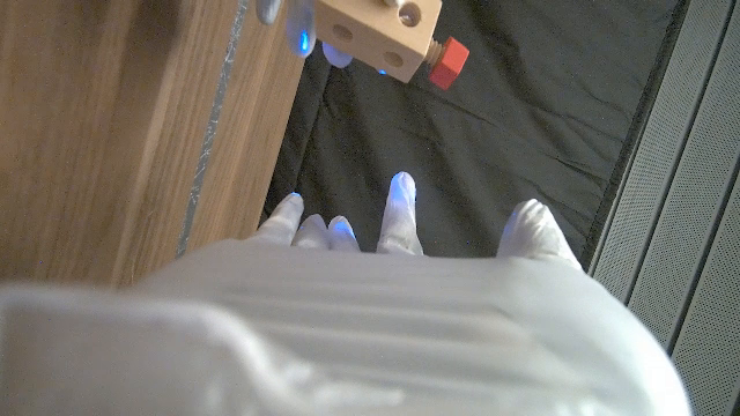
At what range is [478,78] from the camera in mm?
611

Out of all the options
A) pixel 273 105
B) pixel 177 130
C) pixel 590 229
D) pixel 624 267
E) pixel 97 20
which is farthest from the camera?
pixel 624 267

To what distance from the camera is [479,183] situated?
0.632m

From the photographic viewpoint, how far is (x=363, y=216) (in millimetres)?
605

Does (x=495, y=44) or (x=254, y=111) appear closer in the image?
(x=254, y=111)

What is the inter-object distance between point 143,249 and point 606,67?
97.0cm

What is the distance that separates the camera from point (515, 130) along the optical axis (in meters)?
0.634

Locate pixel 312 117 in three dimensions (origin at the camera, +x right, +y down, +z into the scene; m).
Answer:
(-0.137, -0.204, 0.570)

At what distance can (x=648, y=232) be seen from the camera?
4.035 ft

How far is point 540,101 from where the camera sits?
633 mm

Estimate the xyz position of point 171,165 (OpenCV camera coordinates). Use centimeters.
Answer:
(-20.5, -4.8, 25.9)

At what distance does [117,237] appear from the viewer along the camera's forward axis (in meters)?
0.221

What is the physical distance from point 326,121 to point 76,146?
1.459 feet

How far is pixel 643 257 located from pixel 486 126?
1.259 meters

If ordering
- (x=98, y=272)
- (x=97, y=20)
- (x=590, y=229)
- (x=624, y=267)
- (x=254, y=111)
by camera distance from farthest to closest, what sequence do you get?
1. (x=624, y=267)
2. (x=590, y=229)
3. (x=254, y=111)
4. (x=98, y=272)
5. (x=97, y=20)

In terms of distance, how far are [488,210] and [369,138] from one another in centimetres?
33.7

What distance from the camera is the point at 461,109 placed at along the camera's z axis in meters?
0.611

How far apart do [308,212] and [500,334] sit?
1.844 feet

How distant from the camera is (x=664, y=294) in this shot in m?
1.253

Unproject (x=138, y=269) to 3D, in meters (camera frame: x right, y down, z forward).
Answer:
(-0.236, 0.049, 0.256)

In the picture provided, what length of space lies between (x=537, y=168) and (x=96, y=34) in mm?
760

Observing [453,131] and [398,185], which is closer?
[398,185]

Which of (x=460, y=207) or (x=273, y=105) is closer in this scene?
(x=273, y=105)
